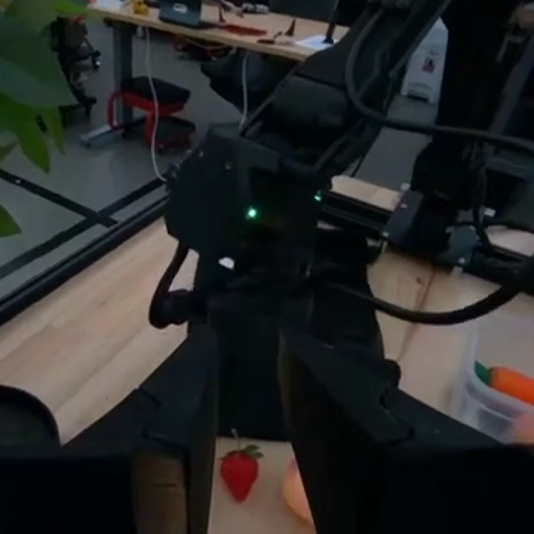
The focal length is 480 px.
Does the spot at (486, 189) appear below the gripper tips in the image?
no
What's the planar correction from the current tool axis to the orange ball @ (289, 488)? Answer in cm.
5.5 cm to the right / 23.5 cm down
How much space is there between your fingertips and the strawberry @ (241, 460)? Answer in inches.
12.6 in
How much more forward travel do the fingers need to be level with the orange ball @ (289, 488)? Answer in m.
0.200 m
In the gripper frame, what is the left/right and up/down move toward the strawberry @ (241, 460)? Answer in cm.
1.8 cm to the right / 22.8 cm down
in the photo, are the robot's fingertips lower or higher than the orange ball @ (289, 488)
higher
